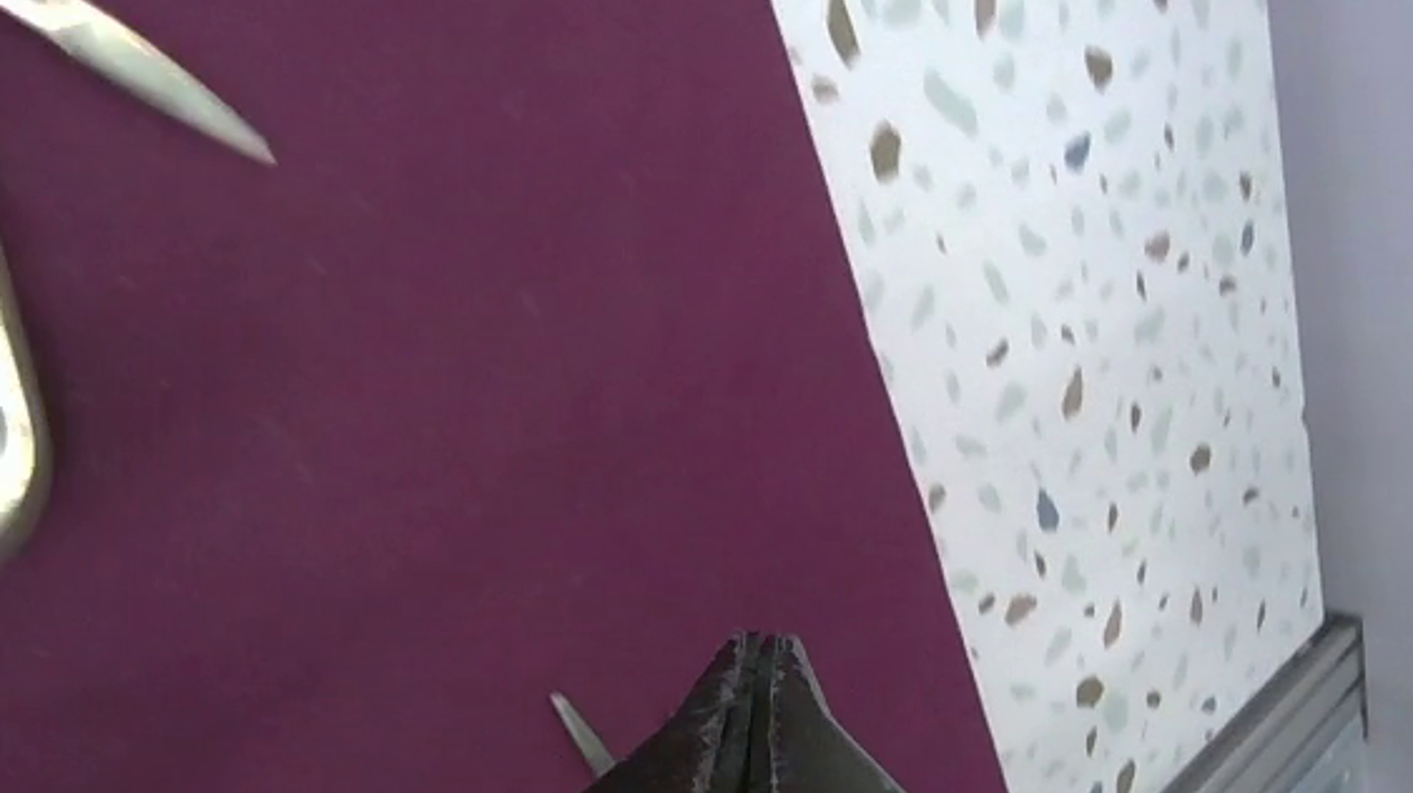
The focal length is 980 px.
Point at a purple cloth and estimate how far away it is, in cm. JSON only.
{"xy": [455, 415], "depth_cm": 26.6}
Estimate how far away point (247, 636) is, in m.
0.24
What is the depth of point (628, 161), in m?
0.29
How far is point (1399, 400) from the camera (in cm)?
56.1
